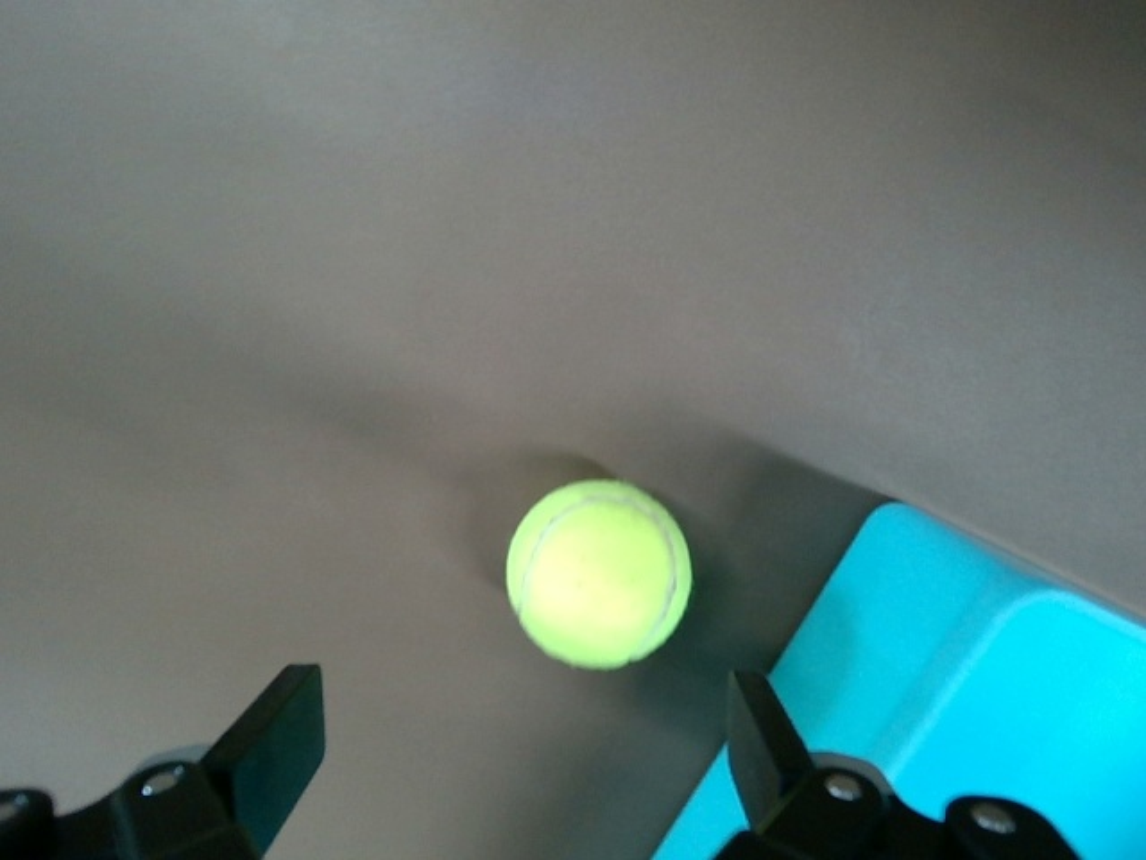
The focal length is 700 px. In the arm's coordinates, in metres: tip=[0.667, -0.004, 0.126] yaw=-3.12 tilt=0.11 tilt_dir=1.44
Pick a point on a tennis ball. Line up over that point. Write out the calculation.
Tennis ball: pixel (598, 568)
Spot straight below the gripper: (545, 567)
Gap right in the picture ≈ 0.017 m
Gap up in the picture ≈ 0.000 m
Picture right, in the arm's axes = (cos(yaw), sin(yaw)) = (cos(-3.12), sin(-3.12)) = (-1.000, -0.022)
Picture up, in the arm's axes = (-sin(yaw), cos(yaw)) = (0.022, -1.000)
Move = gap right * picture right + gap up * picture up = 0.017 * (-1.000, -0.022) + 0.000 * (0.022, -1.000) = (-0.017, 0.000) m
Goal = tip + move = (0.667, -0.004) + (-0.017, 0.000) = (0.650, -0.004) m
Length of the move = sqrt((-0.017)^2 + 0.000^2) = 0.017 m
Lined up to begin with (within 0.02 m)? 0.017 < 0.02, so yes
